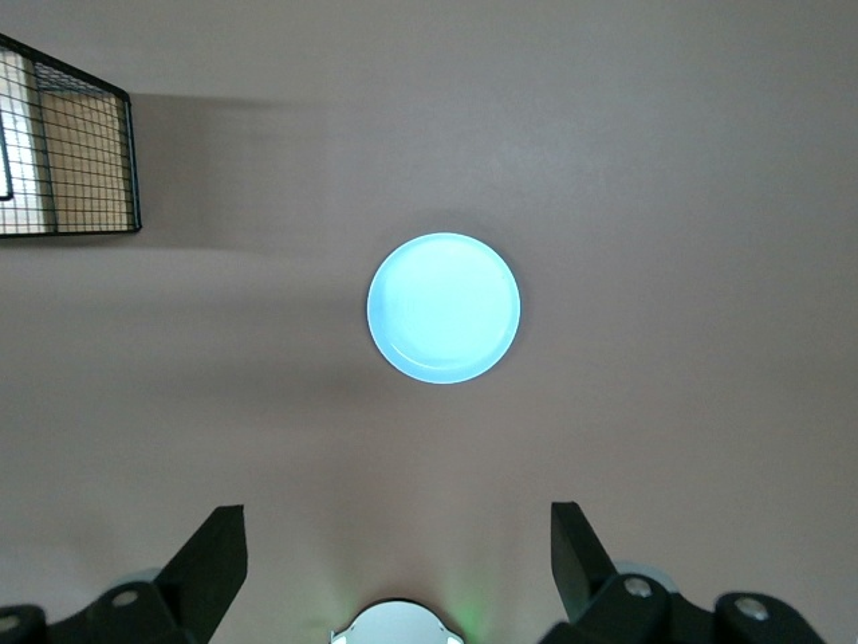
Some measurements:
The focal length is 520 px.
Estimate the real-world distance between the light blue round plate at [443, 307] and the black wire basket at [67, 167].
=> around 0.410 m
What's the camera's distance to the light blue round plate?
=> around 0.639 m
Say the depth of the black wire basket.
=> around 0.486 m
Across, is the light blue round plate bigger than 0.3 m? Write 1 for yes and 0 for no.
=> 0
